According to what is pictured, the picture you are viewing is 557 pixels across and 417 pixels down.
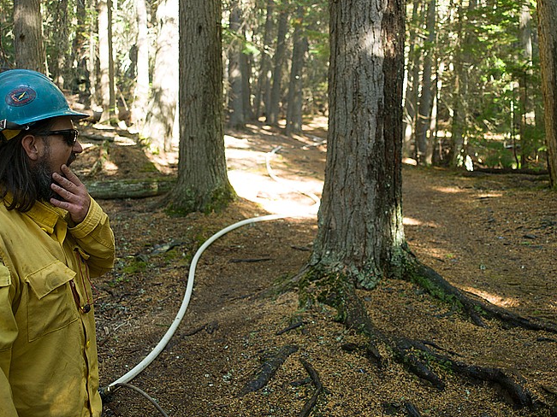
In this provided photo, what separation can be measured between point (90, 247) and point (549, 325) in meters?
4.13

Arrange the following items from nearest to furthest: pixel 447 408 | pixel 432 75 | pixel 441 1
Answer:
pixel 447 408, pixel 432 75, pixel 441 1

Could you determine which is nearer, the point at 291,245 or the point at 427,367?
the point at 427,367

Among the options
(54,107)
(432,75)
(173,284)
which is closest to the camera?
(54,107)

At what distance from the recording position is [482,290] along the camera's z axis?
6483 millimetres

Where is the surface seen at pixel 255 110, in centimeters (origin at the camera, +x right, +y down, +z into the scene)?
(-128, -565, 3782)

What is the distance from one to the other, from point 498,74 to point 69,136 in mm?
16179

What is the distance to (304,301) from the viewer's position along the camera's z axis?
5.57m

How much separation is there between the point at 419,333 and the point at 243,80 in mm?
26687

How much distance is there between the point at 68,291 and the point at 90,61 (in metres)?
27.7

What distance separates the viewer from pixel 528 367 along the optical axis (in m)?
4.53

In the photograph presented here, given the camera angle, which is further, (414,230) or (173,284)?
(414,230)

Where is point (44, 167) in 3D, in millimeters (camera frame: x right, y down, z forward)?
(-833, -145, 2387)

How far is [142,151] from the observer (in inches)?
586

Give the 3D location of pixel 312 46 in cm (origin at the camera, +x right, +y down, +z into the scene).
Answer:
(215, -982, 3958)

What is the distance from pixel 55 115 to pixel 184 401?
2717 millimetres

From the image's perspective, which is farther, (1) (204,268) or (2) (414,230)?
(2) (414,230)

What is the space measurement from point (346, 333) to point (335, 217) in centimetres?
121

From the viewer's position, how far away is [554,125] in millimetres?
10663

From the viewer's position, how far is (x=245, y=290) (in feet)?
22.6

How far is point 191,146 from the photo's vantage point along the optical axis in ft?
32.8

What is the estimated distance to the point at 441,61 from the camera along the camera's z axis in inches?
707

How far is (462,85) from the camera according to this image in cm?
1695
